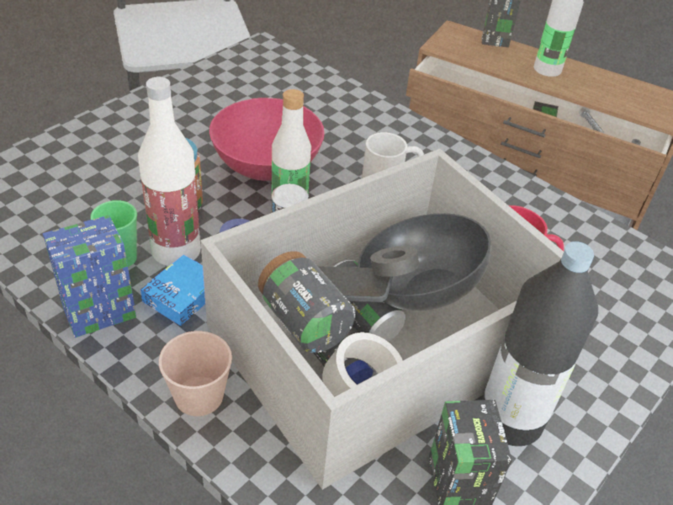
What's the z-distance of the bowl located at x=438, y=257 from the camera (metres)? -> 1.120 m
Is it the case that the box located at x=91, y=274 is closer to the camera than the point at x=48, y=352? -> yes
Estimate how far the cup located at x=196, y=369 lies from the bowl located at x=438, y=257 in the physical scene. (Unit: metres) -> 0.383 m
